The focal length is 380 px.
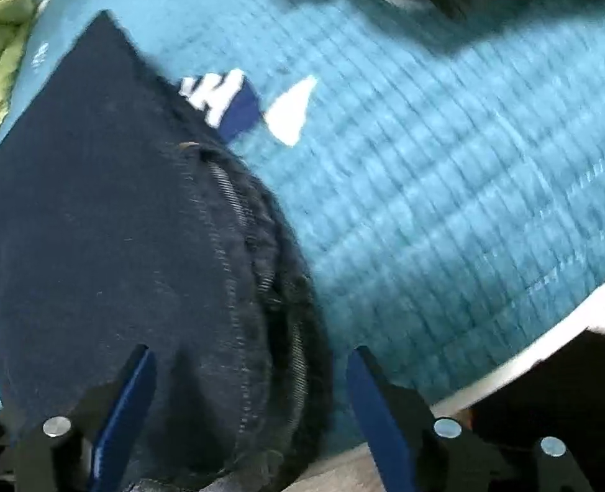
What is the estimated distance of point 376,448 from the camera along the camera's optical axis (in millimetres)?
83

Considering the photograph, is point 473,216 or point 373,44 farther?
point 373,44

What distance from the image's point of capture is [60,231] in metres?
0.178

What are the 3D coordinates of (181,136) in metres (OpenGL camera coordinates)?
(-0.051, 0.048, -0.155)

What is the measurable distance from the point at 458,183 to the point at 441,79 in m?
0.044

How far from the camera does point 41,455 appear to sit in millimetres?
53

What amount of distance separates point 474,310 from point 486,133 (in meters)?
0.063

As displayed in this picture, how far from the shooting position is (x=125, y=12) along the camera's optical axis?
1.000 ft

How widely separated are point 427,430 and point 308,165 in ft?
0.387

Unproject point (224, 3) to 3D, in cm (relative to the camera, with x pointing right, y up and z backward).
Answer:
(-4.7, 16.6, -22.0)

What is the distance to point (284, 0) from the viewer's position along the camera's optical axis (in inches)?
7.51

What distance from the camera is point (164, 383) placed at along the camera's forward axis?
13.4cm

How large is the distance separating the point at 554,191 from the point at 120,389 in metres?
0.146

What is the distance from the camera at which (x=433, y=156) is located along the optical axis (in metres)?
0.136

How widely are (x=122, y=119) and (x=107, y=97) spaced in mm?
23

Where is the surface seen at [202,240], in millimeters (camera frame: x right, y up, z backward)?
(-36, 2, -136)

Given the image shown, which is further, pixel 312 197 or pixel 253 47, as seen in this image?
pixel 253 47

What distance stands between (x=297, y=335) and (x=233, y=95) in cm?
13.3

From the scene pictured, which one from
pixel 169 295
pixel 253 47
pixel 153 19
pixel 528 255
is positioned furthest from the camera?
pixel 153 19

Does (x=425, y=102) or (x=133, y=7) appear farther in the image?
(x=133, y=7)

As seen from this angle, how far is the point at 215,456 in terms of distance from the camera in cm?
11.8

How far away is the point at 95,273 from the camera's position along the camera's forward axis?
0.162 m

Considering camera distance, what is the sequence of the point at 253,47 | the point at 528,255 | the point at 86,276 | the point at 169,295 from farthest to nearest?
the point at 253,47 > the point at 86,276 > the point at 169,295 > the point at 528,255
